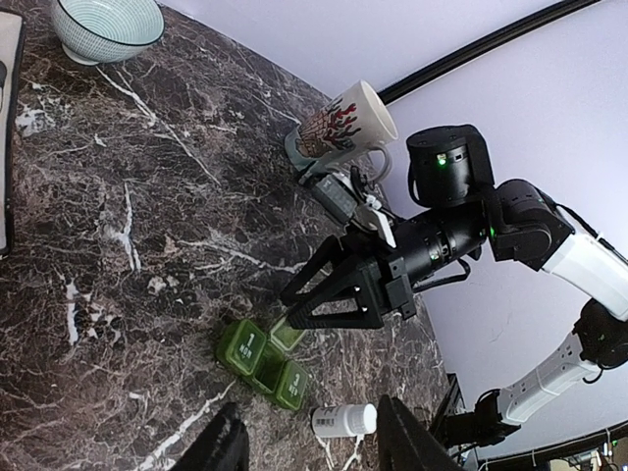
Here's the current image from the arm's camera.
The gripper tips — how far from the cream mug at pixel (339, 124)? Answer in centimetres. -> It's 37.3cm.
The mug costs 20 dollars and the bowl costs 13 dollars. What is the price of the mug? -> The mug costs 20 dollars.
At what distance from the camera does the white pill bottle at pixel (344, 420) appear? Answer in centimetres. -> Estimated at 27.7cm.
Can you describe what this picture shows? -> A black and white robot arm reaches toward a green container with numbered compartments on a dark marbled table, with a mug, a bowl and a small white bottle nearby.
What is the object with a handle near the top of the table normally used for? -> Holding drinks
How far is the lid at pixel (286, 336) from where the fingertips are? Answer in centimetres. -> approx 19.4cm
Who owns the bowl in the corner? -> Can't tell from the photo
